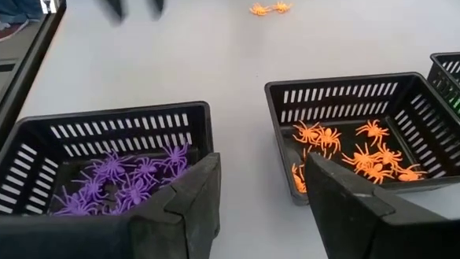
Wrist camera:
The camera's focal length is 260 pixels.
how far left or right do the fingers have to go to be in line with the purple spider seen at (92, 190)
About 0.14 metres left.
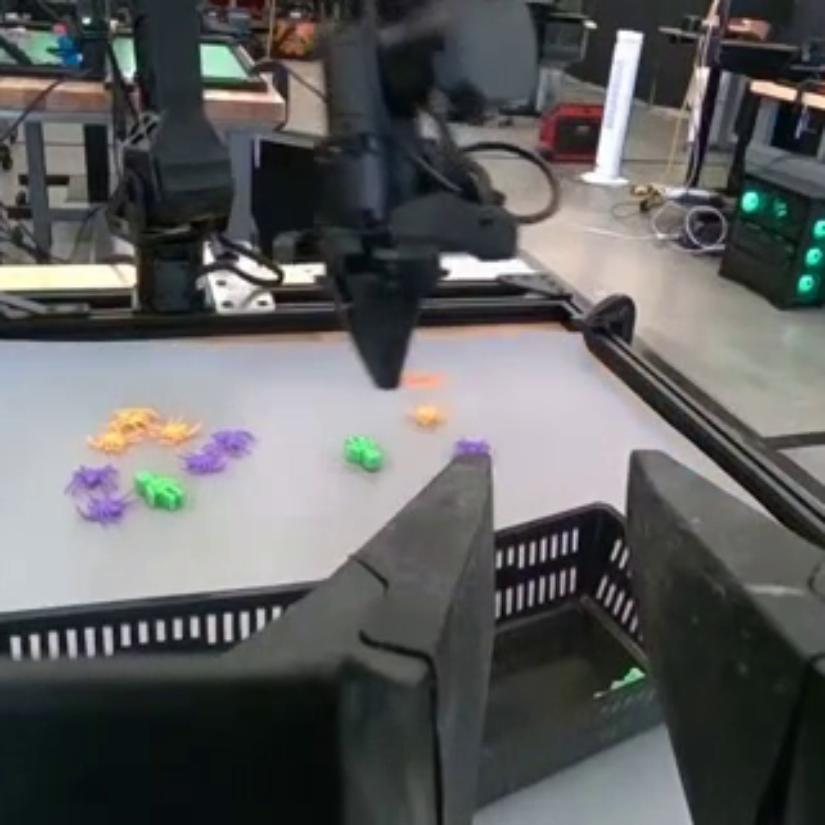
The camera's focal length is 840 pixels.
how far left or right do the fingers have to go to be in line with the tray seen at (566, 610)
About 0.04 metres right.
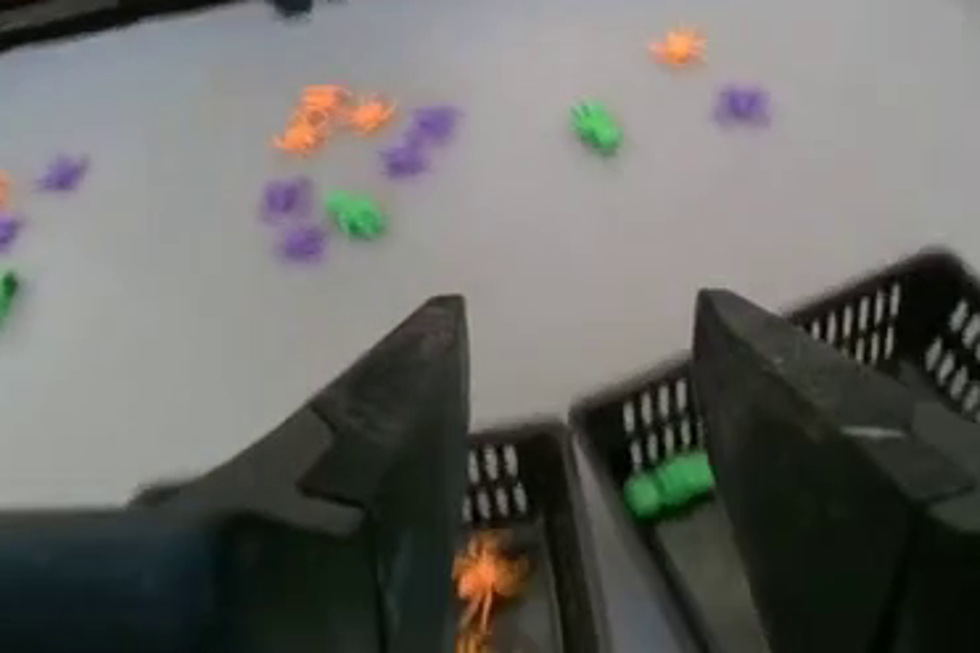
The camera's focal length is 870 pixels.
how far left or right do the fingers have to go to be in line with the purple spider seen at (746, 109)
About 0.12 metres right.
